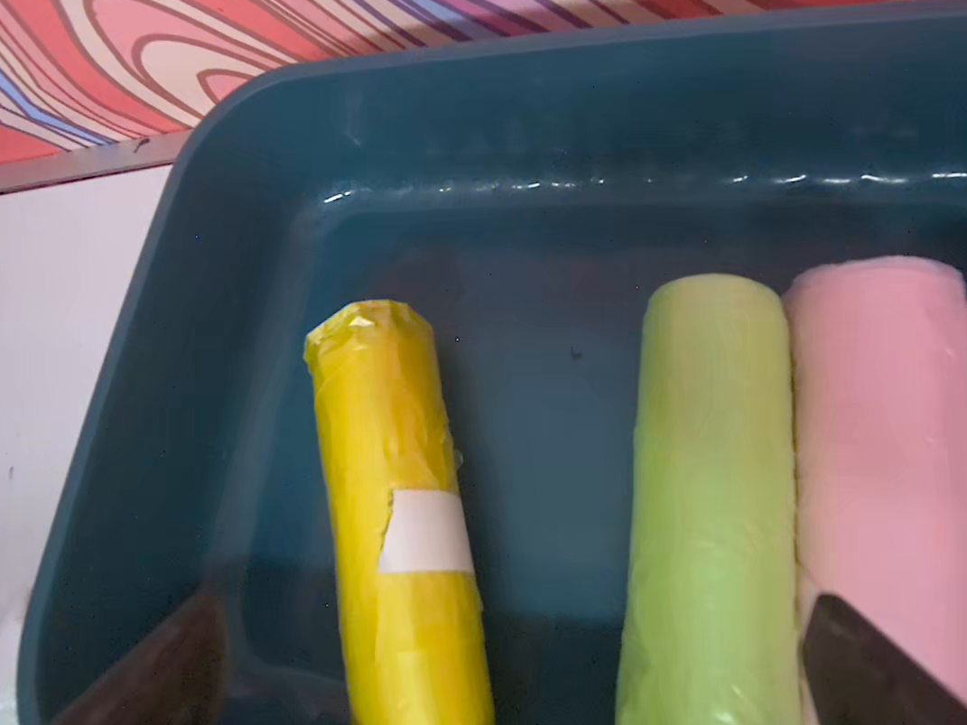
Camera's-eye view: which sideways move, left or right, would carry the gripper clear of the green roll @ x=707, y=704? left
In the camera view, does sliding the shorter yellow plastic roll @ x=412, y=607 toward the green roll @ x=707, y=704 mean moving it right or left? right
